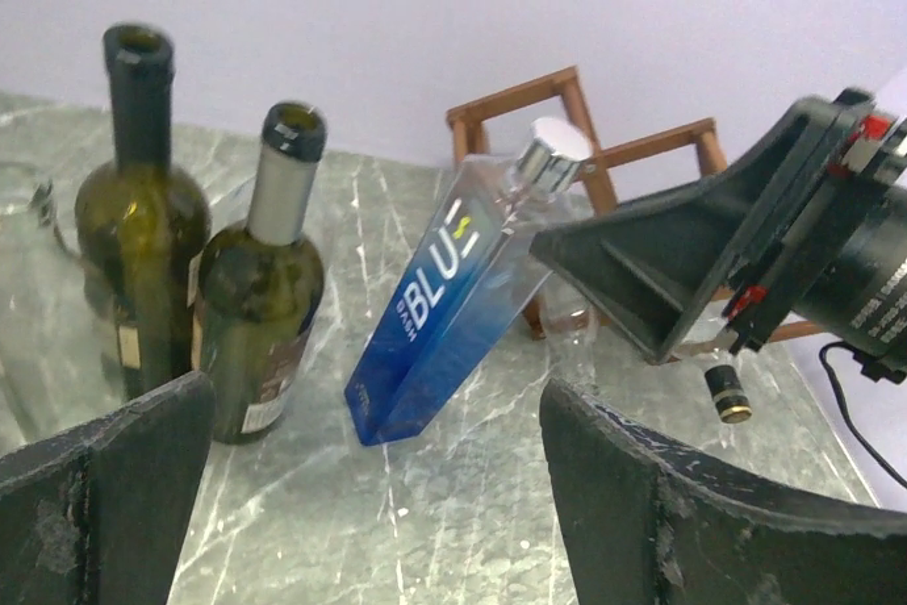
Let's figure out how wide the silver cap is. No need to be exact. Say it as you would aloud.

Three centimetres

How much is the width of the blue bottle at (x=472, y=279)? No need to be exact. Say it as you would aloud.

Eight centimetres

